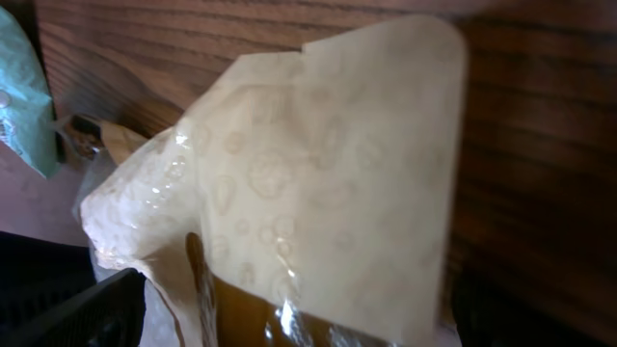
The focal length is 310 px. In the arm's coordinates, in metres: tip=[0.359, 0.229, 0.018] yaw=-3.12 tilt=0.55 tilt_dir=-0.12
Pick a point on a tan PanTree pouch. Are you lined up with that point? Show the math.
Tan PanTree pouch: at (299, 170)
Going straight down, the gripper lands at: (305, 287)
Offset right in the image ≈ -0.004 m
Offset up in the image ≈ 0.036 m
Image right, in the arm's axes = (cos(yaw), sin(yaw)) = (cos(-3.12), sin(-3.12)) = (-1.000, -0.022)
Image up, in the arm's axes = (-sin(yaw), cos(yaw)) = (0.022, -1.000)
Move = offset right · image right + offset up · image up = -0.004 · (-1.000, -0.022) + 0.036 · (0.022, -1.000) = (0.005, -0.036) m
Target = tip + move = (0.359, 0.229) + (0.005, -0.036) = (0.364, 0.193) m
Length of the move = √(0.005² + (-0.036)²) = 0.036 m
Lined up (within 0.02 m)? 0.036 ≥ 0.02, so no
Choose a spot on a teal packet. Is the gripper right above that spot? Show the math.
Teal packet: at (26, 116)
Going straight down, the gripper lands at: (305, 287)
Offset right in the image ≈ -0.229 m
Offset up in the image ≈ 0.028 m
Image right, in the arm's axes = (cos(yaw), sin(yaw)) = (cos(-3.12), sin(-3.12)) = (-1.000, -0.022)
Image up, in the arm's axes = (-sin(yaw), cos(yaw)) = (0.022, -1.000)
Move = offset right · image right + offset up · image up = -0.229 · (-1.000, -0.022) + 0.028 · (0.022, -1.000) = (0.230, -0.023) m
Target = tip + move = (0.359, 0.229) + (0.230, -0.023) = (0.589, 0.206) m
Length of the move = √(0.230² + (-0.023)²) = 0.231 m
Lined up (within 0.02 m)? 0.231 ≥ 0.02, so no
